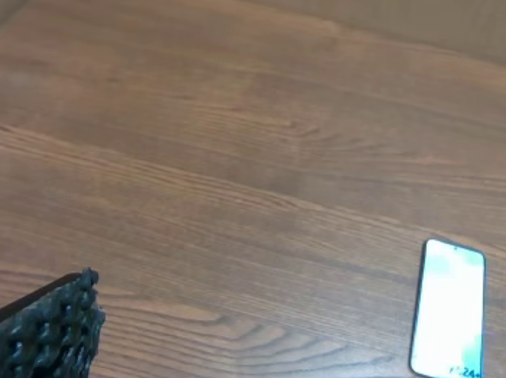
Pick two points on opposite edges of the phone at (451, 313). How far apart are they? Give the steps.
Actual size ≈ 7.7 cm
Edge pixels: (417, 313), (482, 314)
Size in pixels = √((482 - 417)² + (314 - 313)²) = 65 px
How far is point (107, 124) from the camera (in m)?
0.62
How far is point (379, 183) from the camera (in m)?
0.63
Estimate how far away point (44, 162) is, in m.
0.57
